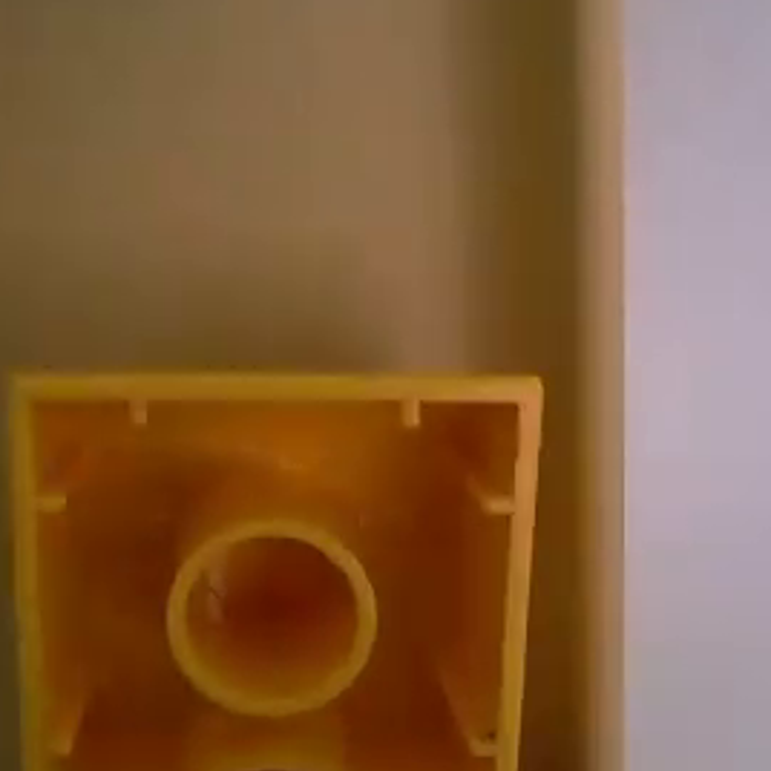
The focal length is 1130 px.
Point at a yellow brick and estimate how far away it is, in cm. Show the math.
Pixel: (271, 749)
Edges: (24, 759), (516, 759)
Size in pixels = 516 - 24 = 492 px
Actual size ≈ 3.2 cm
Depth = focal length · actual size / size in pixels = 1130 · 3.2 / 492 = 7.3 cm
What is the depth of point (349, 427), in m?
0.076
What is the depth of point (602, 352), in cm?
9.4
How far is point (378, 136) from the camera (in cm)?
9.0
